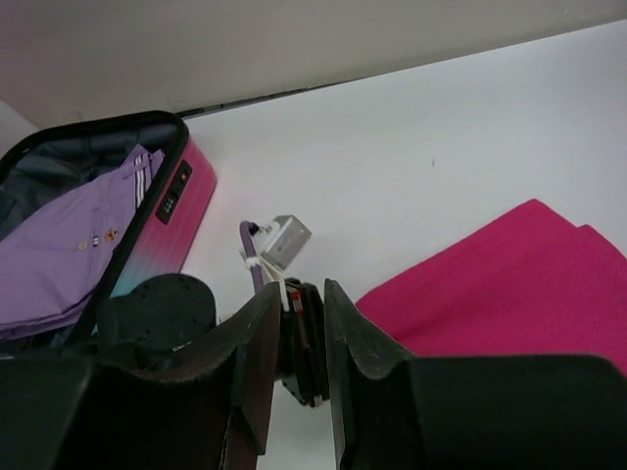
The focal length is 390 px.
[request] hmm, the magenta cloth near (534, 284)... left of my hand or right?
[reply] right
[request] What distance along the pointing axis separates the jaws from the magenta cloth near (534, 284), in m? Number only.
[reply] 0.113
